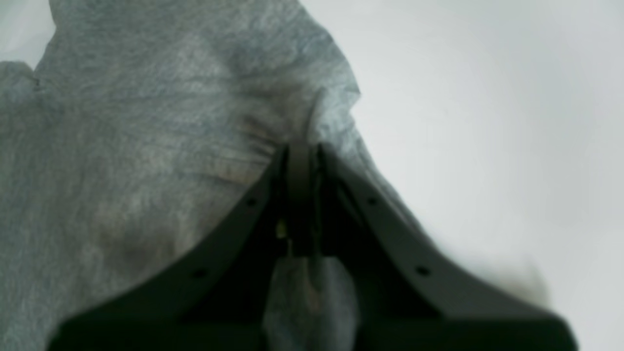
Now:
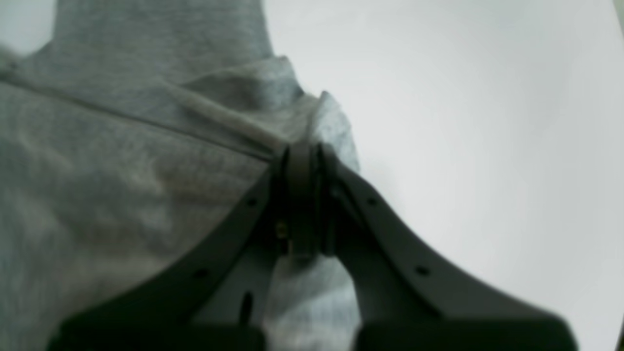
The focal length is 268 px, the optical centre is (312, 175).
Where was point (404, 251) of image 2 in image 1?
on the gripper
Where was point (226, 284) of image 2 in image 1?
on the gripper
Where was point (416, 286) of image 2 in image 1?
on the gripper
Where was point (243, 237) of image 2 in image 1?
on the gripper
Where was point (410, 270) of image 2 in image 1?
on the gripper
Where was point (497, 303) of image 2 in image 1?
on the gripper
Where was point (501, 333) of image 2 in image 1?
on the gripper
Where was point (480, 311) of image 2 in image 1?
on the gripper
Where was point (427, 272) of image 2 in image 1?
on the gripper
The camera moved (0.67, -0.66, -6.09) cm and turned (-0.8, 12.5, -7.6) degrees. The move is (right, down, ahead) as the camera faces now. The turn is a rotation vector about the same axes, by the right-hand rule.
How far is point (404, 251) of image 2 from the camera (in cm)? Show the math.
Match in image 1: it moves with the camera, so can't triangulate
Depth ≈ 6.5 cm
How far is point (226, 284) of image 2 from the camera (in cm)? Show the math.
Match in image 1: it moves with the camera, so can't triangulate
Depth ≈ 5.9 cm
